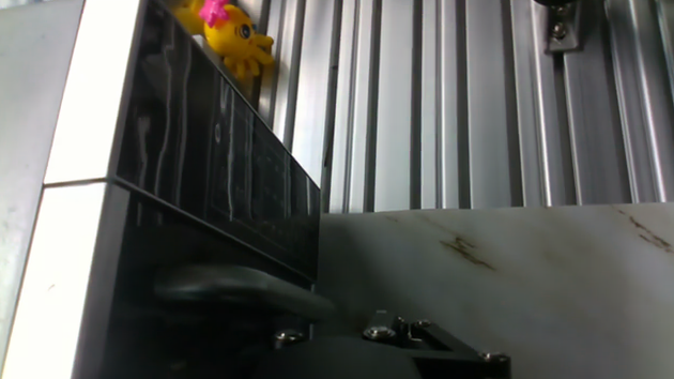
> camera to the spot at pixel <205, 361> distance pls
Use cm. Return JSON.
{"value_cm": 21.0}
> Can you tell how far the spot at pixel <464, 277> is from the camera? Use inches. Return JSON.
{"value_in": 14.7}
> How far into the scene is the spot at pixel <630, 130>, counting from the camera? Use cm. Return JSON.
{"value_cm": 38.2}
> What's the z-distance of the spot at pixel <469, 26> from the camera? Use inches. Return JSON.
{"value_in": 17.6}
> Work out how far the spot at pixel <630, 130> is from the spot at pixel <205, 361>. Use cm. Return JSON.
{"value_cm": 35.7}
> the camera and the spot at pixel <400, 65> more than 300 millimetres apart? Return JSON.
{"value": true}
